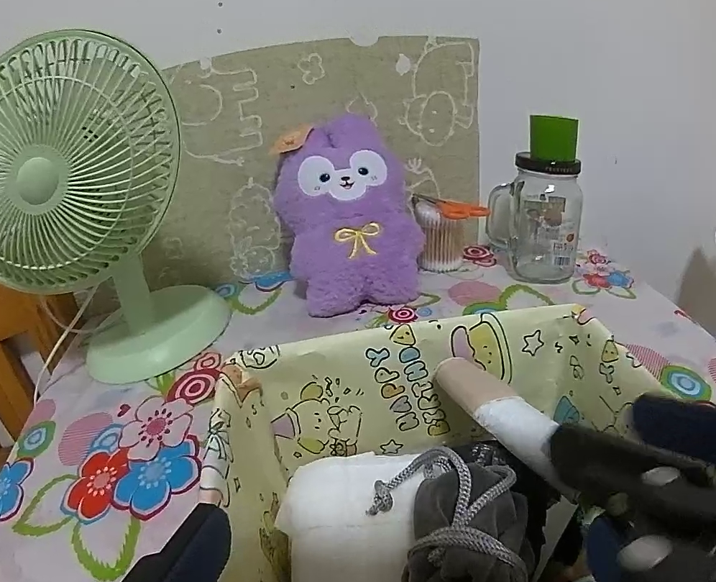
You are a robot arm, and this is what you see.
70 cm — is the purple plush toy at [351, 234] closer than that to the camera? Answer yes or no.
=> yes
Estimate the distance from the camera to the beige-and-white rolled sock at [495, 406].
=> 18.4 cm
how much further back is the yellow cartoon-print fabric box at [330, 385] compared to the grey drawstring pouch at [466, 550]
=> 10.0 cm
